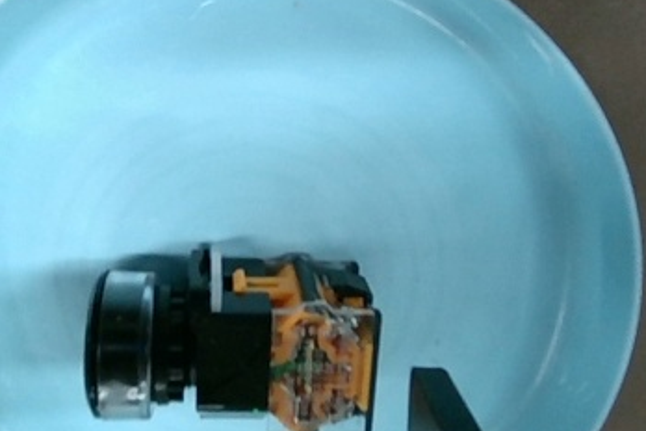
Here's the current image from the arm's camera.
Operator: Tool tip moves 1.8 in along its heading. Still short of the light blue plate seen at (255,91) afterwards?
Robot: Nope
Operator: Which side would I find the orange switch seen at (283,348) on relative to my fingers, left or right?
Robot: It's right for the orange switch seen at (283,348).
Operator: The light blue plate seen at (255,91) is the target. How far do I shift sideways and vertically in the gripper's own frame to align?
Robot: The alignment correction needed for the light blue plate seen at (255,91) in the end effector's frame is 1.4 cm right and 7.1 cm up.
